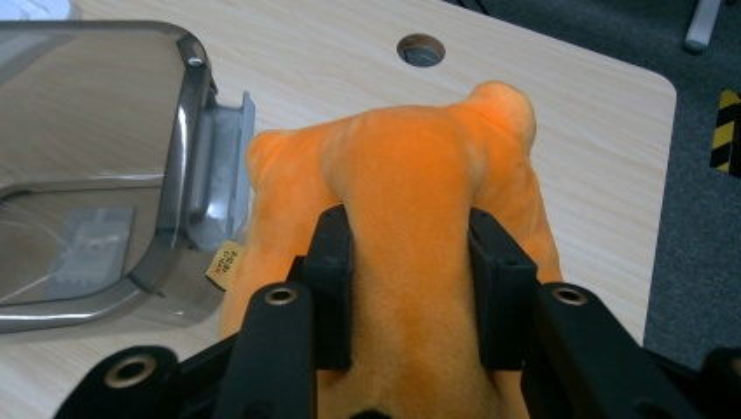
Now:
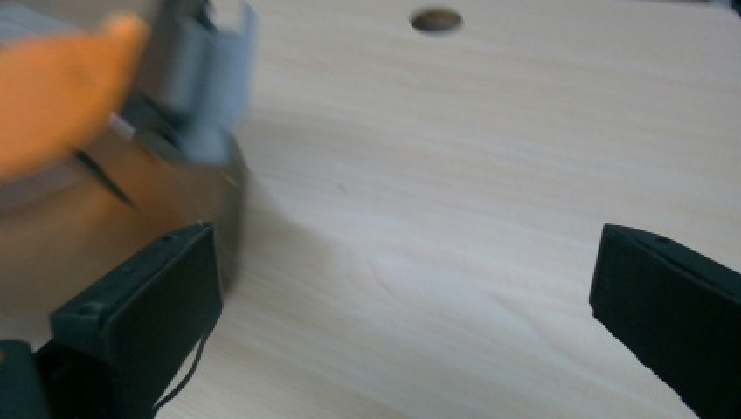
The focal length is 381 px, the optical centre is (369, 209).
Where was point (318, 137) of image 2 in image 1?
hidden
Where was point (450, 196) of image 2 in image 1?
hidden
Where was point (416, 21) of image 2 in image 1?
[401, 44]
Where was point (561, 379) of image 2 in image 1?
hidden
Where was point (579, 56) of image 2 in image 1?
[535, 111]
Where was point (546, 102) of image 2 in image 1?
hidden
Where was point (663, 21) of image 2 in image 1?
[612, 84]
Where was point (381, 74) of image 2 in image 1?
[362, 103]
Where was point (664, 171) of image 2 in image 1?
[572, 236]
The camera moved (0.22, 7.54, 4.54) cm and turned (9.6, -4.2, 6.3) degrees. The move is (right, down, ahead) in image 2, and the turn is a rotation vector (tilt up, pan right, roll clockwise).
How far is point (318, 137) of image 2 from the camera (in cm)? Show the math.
Same point in image 1: hidden, so can't triangulate
Depth by eye ≈ 28.2 cm
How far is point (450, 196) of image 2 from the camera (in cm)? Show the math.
Same point in image 1: hidden, so can't triangulate
Depth by eye ≈ 24.0 cm
